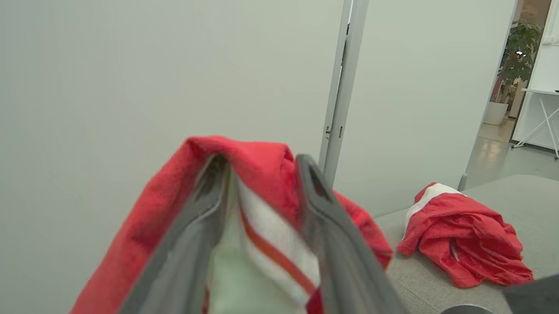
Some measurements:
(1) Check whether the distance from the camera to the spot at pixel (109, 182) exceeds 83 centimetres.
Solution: no
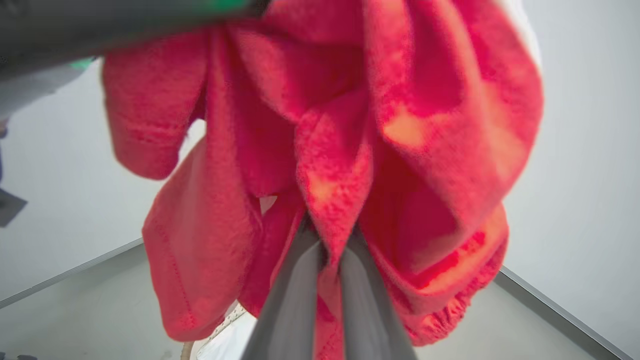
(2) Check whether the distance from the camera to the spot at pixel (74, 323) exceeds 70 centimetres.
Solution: no
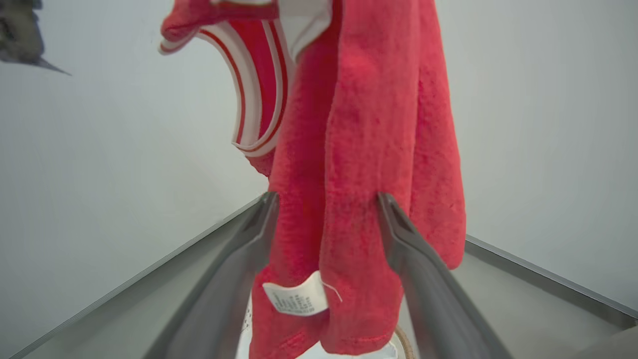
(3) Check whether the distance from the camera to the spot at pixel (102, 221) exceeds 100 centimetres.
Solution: no
